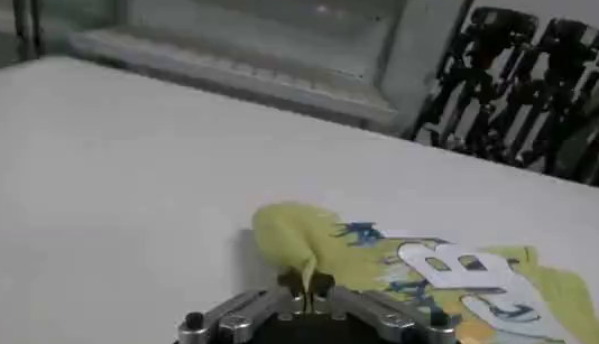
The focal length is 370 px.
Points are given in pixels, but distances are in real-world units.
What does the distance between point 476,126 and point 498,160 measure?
245mm

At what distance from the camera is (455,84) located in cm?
124.3

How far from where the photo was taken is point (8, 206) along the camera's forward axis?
0.238 meters

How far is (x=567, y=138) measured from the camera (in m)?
1.420

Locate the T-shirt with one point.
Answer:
[461, 303]

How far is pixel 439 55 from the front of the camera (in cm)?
91.5

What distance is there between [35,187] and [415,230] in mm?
326

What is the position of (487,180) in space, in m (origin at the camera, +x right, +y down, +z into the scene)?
(0.271, 0.014, 0.547)

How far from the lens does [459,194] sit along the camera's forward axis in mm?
475

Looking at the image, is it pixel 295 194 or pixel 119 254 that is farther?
pixel 295 194

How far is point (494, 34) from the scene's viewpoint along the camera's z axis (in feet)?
3.644

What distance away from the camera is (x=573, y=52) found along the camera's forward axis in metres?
1.178

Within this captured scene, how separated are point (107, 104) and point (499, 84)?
1027mm

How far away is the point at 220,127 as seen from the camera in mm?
464

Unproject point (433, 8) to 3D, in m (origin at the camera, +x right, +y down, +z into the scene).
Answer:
(0.349, -0.427, 1.002)

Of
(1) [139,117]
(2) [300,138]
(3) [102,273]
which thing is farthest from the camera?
(2) [300,138]

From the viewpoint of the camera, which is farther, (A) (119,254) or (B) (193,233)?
(B) (193,233)

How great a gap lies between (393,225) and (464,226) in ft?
0.306
